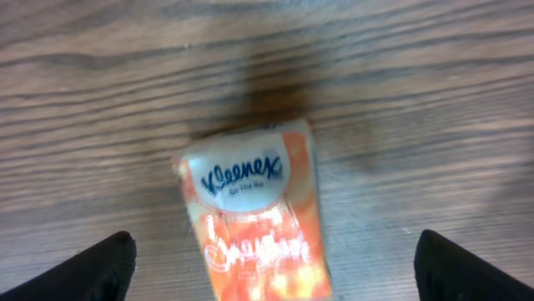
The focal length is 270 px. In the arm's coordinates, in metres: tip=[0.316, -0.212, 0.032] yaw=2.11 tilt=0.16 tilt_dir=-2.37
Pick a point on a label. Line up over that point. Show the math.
Label: pixel (242, 175)
Going straight down, the gripper lands at: (266, 235)
Offset right in the picture ≈ -0.009 m
Offset up in the picture ≈ 0.024 m
Picture right, in the arm's axes = (cos(yaw), sin(yaw)) = (cos(2.11), sin(2.11)) = (-0.513, 0.858)
Picture up, in the arm's axes = (-sin(yaw), cos(yaw)) = (-0.858, -0.513)
Move = offset right × picture right + offset up × picture up = -0.009 × (-0.513, 0.858) + 0.024 × (-0.858, -0.513) = (-0.016, -0.020) m
New position = tip + move = (0.316, -0.212) + (-0.016, -0.020) = (0.300, -0.232) m
Length of the move = √((-0.016)² + (-0.020)²) = 0.026 m
Lined up before moving (within 0.02 m)? 0.026 ≥ 0.02, so no
